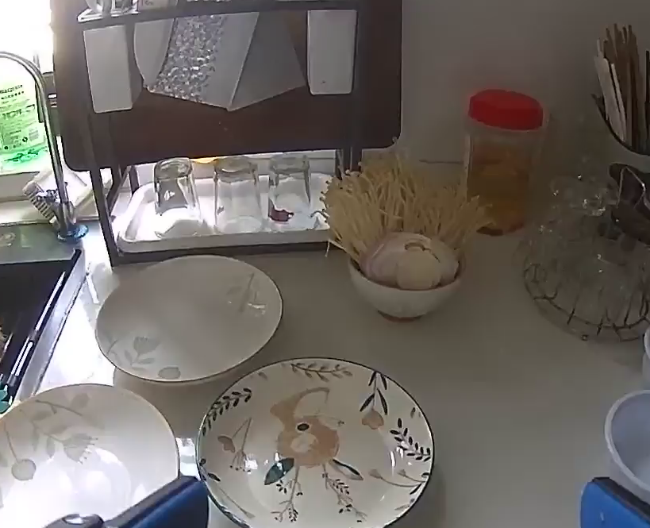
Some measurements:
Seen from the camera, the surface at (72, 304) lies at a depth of 25 in.
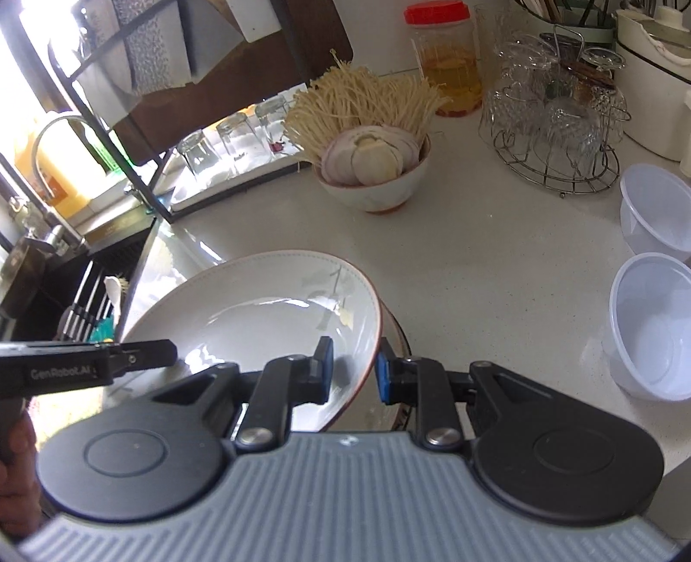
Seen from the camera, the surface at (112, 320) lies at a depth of 19 in.
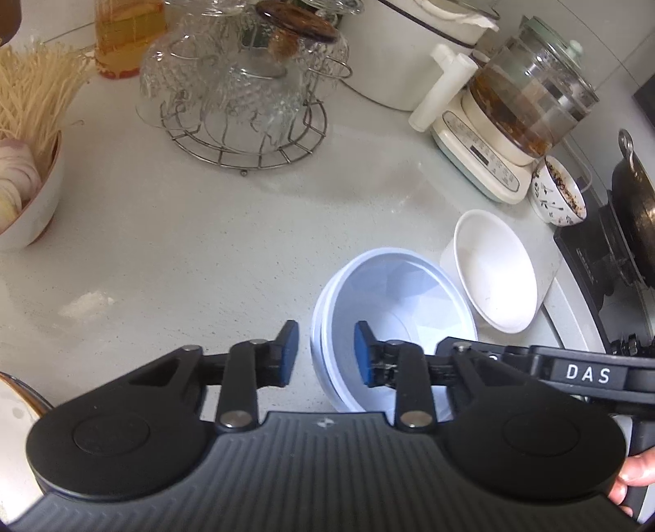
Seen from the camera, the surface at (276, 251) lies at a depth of 9 in.
